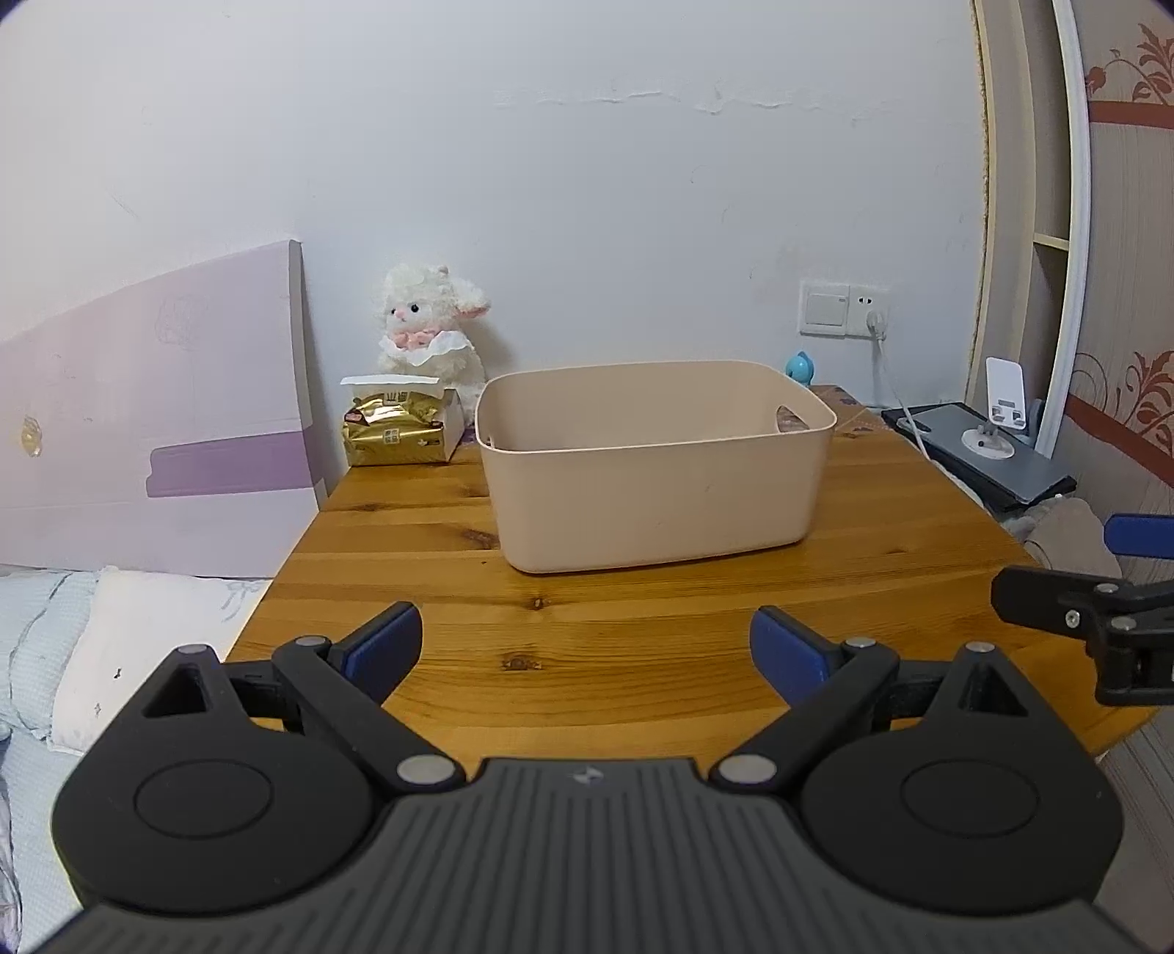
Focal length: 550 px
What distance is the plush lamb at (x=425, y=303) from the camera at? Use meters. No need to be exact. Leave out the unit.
0.69
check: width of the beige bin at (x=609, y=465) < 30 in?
Yes.
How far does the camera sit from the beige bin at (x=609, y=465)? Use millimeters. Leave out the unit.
386
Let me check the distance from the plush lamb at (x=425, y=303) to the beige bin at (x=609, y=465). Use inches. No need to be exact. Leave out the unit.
17
